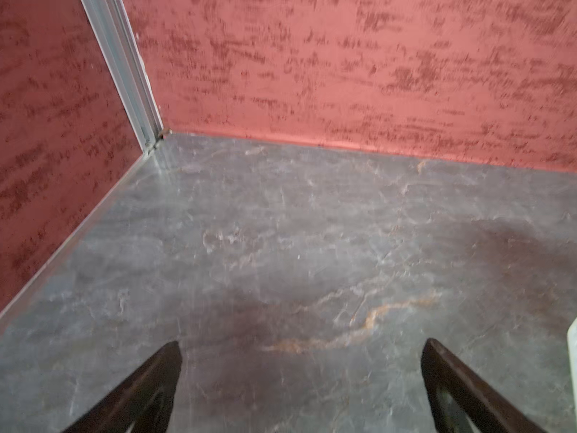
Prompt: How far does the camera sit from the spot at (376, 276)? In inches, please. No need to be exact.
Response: around 10in

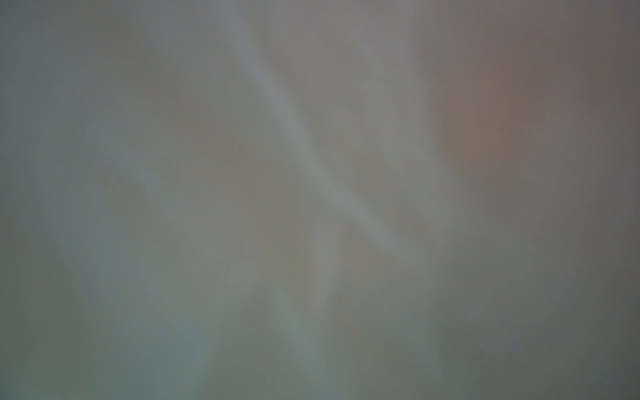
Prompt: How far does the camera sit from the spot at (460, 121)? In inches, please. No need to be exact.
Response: around 6in

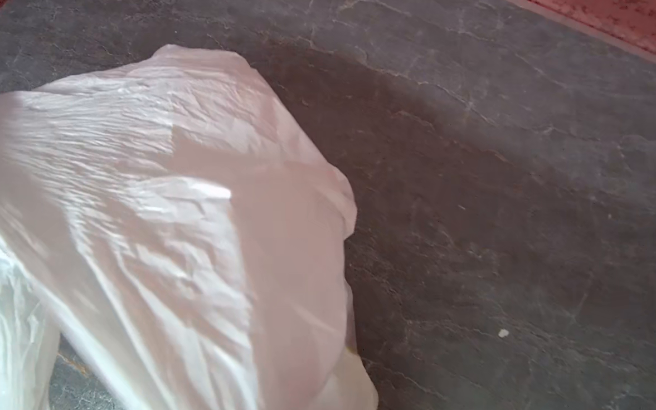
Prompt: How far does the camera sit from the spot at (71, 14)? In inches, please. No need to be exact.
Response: around 17in

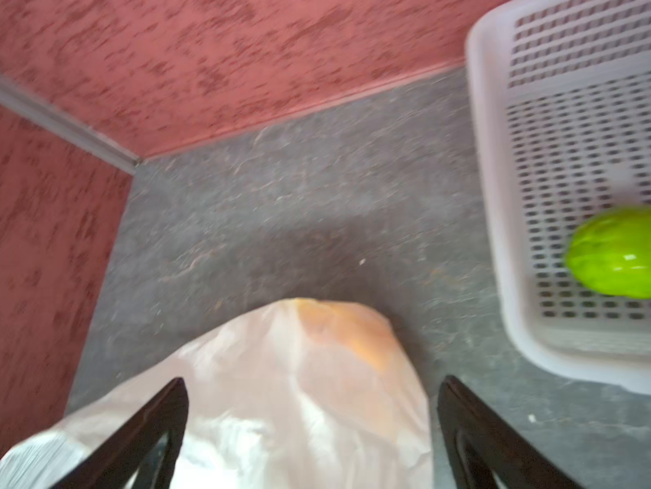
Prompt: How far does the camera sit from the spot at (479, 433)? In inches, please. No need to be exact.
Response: around 3in

